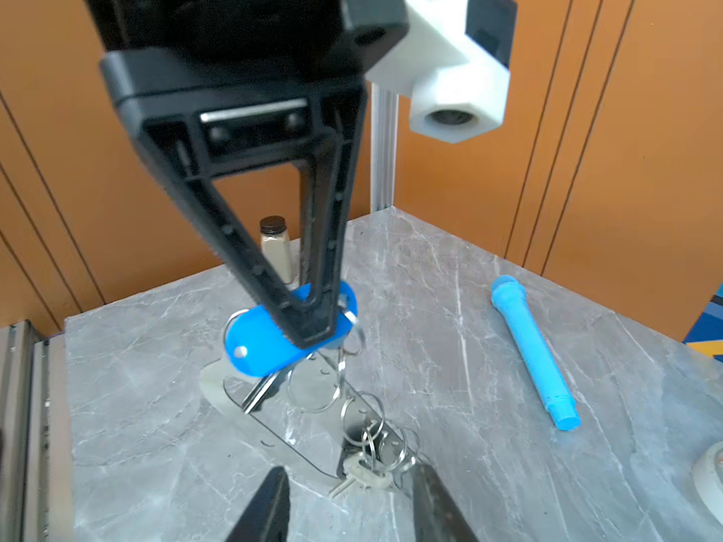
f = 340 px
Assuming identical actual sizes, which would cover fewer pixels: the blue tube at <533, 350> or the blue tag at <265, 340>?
The blue tube.
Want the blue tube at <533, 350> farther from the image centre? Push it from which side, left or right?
Left.
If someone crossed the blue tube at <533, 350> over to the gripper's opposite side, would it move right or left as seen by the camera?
Left.
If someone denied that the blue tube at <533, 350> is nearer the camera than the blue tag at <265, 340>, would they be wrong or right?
Right.
